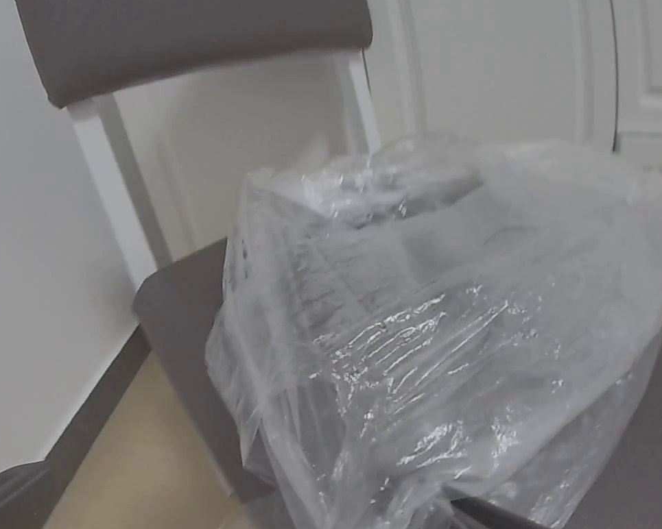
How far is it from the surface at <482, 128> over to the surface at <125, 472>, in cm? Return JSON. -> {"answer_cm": 85.2}
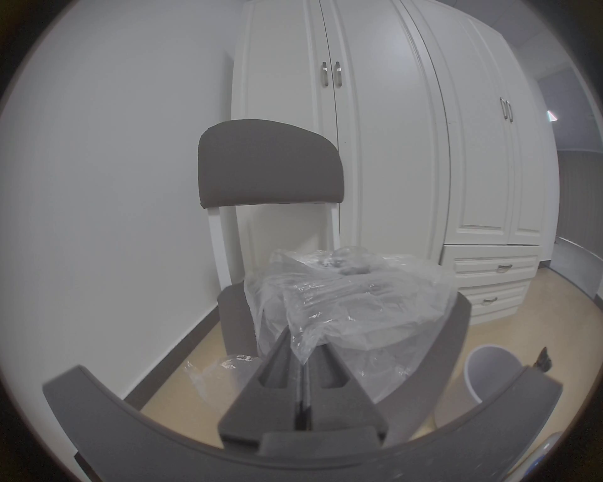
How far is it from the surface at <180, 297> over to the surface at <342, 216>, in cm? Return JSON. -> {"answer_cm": 71.7}
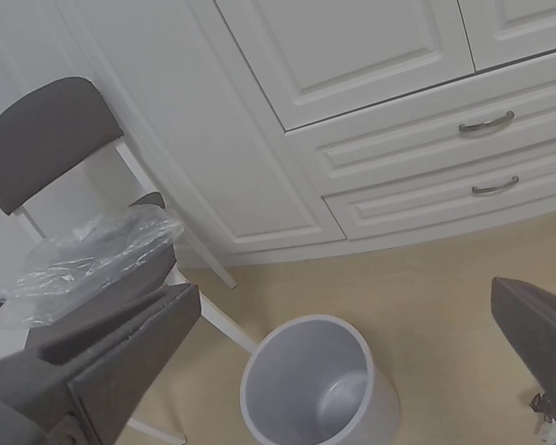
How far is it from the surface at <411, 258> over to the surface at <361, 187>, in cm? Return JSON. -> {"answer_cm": 26.6}
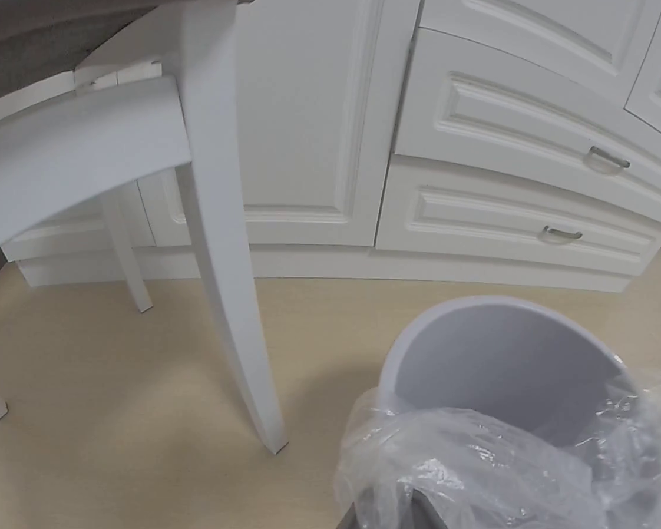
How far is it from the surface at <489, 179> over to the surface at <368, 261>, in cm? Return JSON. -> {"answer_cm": 26.9}
